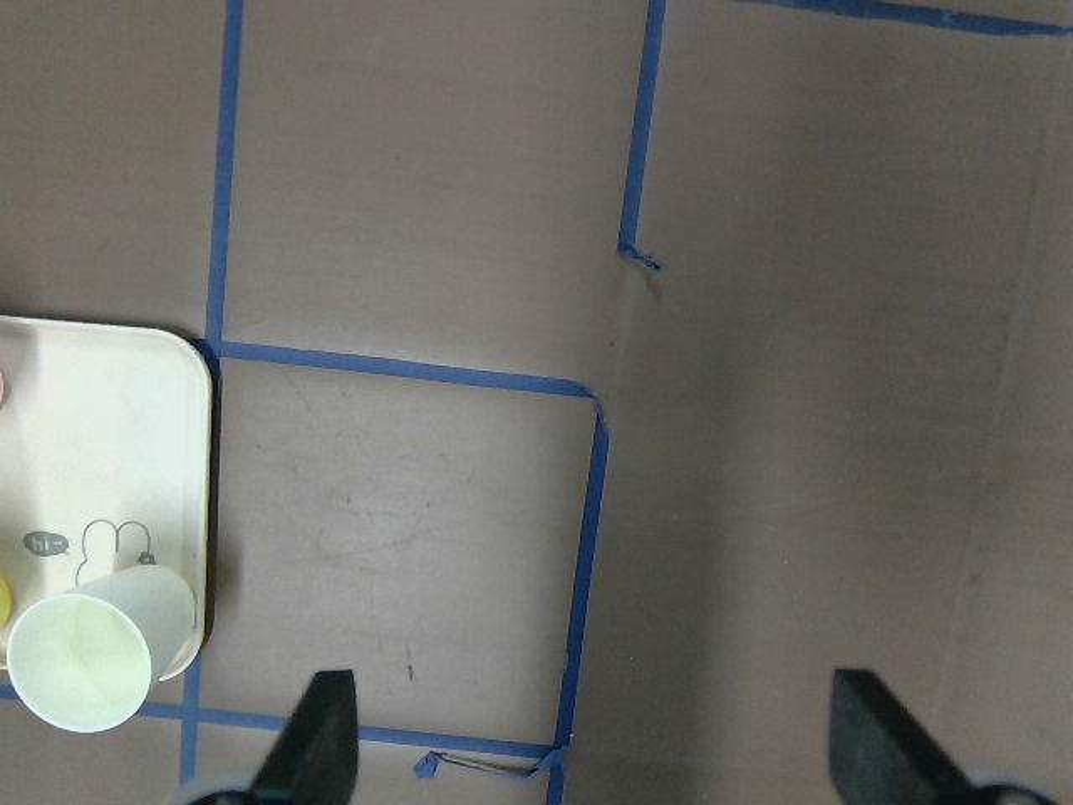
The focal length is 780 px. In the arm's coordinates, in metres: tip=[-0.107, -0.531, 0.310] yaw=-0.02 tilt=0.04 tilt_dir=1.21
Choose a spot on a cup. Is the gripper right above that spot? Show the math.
Cup: pixel (91, 646)
Going straight down, the gripper lands at: (558, 460)
Gap right in the image ≈ -0.285 m
Gap up in the image ≈ -0.106 m
Image right, in the arm's axes = (cos(yaw), sin(yaw)) = (cos(-0.02), sin(-0.02)) = (1.000, -0.020)
Image up, in the arm's axes = (-sin(yaw), cos(yaw)) = (0.020, 1.000)
Move = gap right × image right + gap up × image up = -0.285 × (1.000, -0.020) + (-0.106) × (0.020, 1.000) = (-0.287, -0.100) m
Goal = tip + move = (-0.107, -0.531) + (-0.287, -0.100) = (-0.394, -0.631) m
Length of the move = √((-0.287)² + (-0.100)²) = 0.304 m
Lined up (within 0.02 m)? 0.304 ≥ 0.02, so no
